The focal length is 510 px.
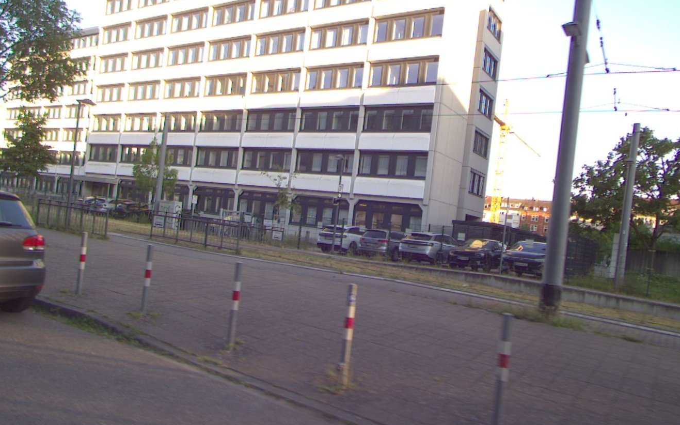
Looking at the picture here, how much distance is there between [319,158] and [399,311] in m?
32.8

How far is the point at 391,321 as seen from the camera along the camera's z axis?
7.35 metres

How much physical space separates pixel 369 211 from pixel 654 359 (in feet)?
101

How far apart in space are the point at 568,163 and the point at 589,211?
18.0 metres

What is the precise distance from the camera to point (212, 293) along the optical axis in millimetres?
8212

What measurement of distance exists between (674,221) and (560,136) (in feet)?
51.4

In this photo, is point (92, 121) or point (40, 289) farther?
point (92, 121)

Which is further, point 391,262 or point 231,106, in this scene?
point 231,106

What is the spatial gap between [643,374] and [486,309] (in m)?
3.32

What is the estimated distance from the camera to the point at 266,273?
11.3 meters

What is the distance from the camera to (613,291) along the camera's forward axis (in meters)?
17.5

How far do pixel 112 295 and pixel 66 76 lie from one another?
562 centimetres

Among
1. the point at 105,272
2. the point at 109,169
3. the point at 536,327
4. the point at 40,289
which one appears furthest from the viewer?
the point at 109,169

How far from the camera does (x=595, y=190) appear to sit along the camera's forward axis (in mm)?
22865

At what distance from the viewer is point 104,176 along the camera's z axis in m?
56.0

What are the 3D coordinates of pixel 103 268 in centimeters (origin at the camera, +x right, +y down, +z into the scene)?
(-453, 103, 981)

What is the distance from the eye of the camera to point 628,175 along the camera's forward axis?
19.8m

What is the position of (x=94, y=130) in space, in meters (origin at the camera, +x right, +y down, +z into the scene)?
(-27.65, -8.83, 58.26)

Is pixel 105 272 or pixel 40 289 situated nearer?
pixel 40 289

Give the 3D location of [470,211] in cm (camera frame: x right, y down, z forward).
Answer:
(1039, -8, 4056)

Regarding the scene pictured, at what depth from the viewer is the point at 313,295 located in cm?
882

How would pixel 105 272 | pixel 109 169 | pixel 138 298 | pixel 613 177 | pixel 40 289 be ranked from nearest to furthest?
1. pixel 40 289
2. pixel 138 298
3. pixel 105 272
4. pixel 613 177
5. pixel 109 169

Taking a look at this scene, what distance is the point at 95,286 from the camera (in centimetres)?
794
